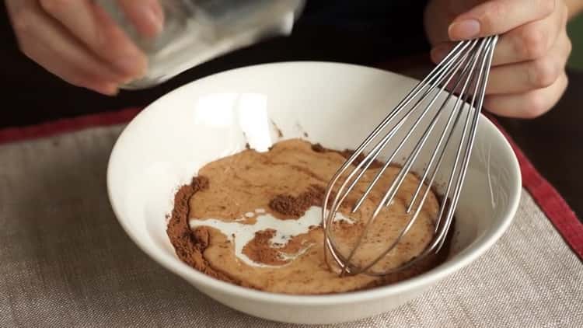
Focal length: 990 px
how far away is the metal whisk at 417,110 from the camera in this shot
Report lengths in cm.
Maybe 48.9 cm.
